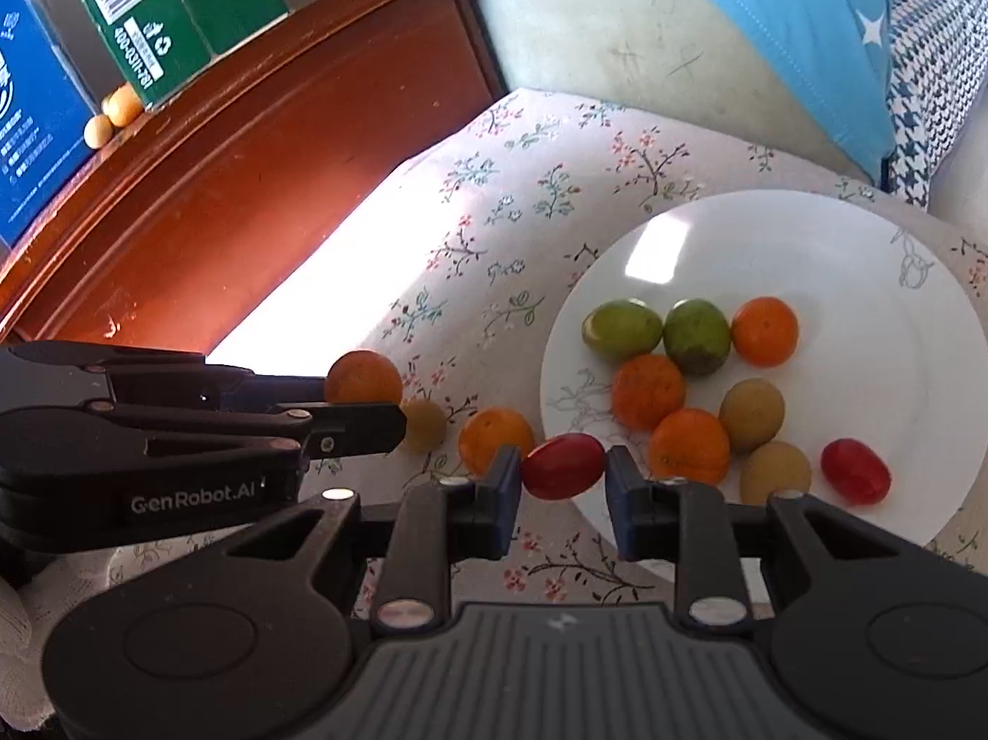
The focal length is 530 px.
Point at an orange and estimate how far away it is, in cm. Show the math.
Location: (688, 444)
Edge pixels: (649, 440), (730, 449)
Apparent size = √((730 - 649)² + (449 - 440)²) = 81 px
Actual size ≈ 3.0 cm
Depth = focal length × actual size / apparent size = 530 × 3.0 / 81 = 19.6 cm
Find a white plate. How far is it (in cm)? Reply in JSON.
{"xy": [890, 366], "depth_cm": 20.0}
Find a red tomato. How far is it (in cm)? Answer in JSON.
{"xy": [854, 470], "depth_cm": 16.6}
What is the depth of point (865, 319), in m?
0.216
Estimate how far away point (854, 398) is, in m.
0.200
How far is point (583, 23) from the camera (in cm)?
33.5
